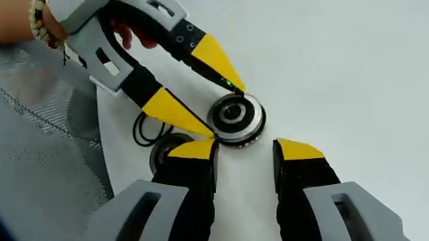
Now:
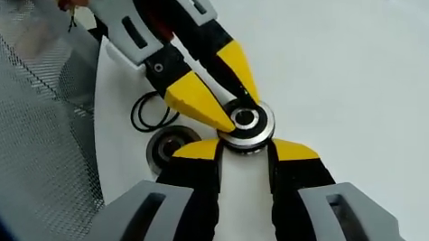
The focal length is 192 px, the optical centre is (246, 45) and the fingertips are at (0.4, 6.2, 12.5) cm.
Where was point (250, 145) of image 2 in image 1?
[241, 137]
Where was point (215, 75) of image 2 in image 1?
[200, 71]
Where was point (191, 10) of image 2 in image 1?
[159, 16]
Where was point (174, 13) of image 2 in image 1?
[147, 23]
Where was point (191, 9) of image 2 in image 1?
[160, 15]
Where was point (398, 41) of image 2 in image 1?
[382, 7]
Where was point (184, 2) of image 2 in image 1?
[151, 10]
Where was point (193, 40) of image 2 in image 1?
[170, 44]
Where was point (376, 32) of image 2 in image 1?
[357, 4]
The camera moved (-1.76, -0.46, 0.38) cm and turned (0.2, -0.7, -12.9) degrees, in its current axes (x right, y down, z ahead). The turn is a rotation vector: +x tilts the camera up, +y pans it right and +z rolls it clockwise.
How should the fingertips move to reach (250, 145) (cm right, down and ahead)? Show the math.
In image 1: (241, 137)
Lens distortion: too large to triangulate
Depth by eye ≈ 11.1 cm
Right of the camera ≈ 0.3 cm
Down from the camera ≈ 6.4 cm
From the fingertips = (right, down, depth) − fingertips = (0.3, 6.4, 11.1) − (0.4, 6.2, 12.5) = (-0.1, 0.2, -1.4) cm
Would closing now pinch that exact spot? yes
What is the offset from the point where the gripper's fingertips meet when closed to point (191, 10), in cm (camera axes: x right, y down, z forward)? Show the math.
In image 1: (159, 16)
Lens distortion: too large to triangulate
Depth by eye ≈ 13.3 cm
Right of the camera ≈ -4.0 cm
Down from the camera ≈ -2.6 cm
From the fingertips = (right, down, depth) − fingertips = (-4.0, -2.6, 13.3) − (0.4, 6.2, 12.5) = (-4.4, -8.8, 0.8) cm
Would closing now pinch that exact spot? no
